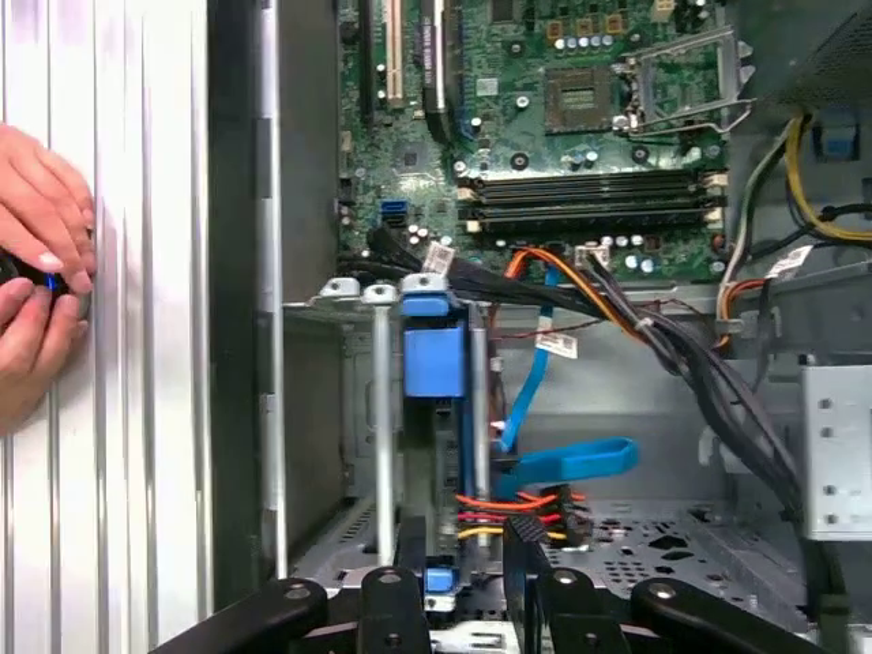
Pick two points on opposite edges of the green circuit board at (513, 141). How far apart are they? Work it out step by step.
Physical span ~ 24.6 cm
Edge pixels: (341, 141), (724, 141)
Span in the image = 724 - 341 = 383 px
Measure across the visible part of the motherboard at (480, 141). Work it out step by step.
Physical span ~ 24.8 cm
Edge pixels: (341, 141), (726, 141)
Span in the image = 726 - 341 = 385 px
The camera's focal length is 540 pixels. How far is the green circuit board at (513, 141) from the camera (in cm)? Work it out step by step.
Depth = focal length * physical span / span in the image = 540 * 24.6 / 383 = 34.7 cm
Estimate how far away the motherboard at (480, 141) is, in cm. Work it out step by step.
Depth = focal length * physical span / span in the image = 540 * 24.8 / 385 = 34.8 cm
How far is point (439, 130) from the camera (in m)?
0.312
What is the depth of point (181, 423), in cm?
39.6
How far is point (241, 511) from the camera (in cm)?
20.4
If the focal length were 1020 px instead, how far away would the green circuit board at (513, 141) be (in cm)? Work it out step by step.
Depth = focal length * physical span / span in the image = 1020 * 24.6 / 383 = 65.5 cm
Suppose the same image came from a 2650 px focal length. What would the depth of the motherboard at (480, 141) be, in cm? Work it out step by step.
Depth = focal length * physical span / span in the image = 2650 * 24.8 / 385 = 170.7 cm
